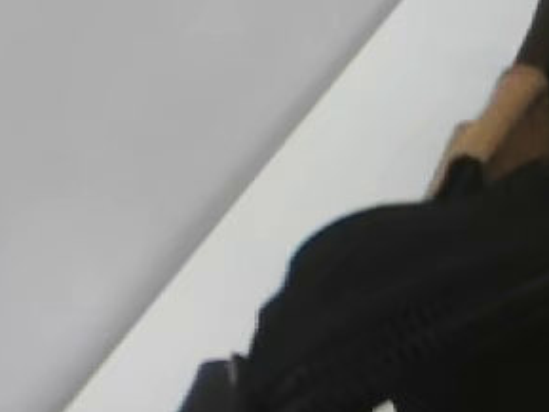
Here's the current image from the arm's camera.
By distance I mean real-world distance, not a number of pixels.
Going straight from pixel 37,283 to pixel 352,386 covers 35.6 cm.
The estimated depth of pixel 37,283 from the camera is 43.5 cm.
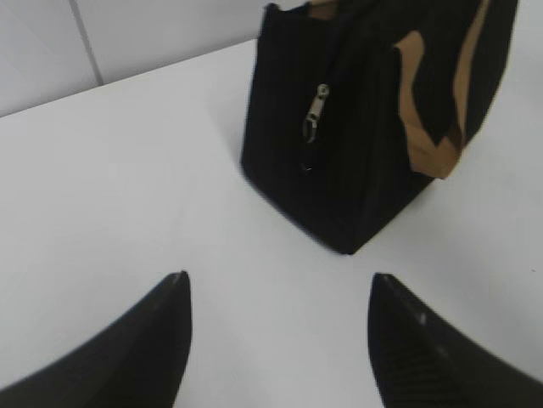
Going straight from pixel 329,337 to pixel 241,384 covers 7.8 cm.
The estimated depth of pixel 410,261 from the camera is 37.2 cm.
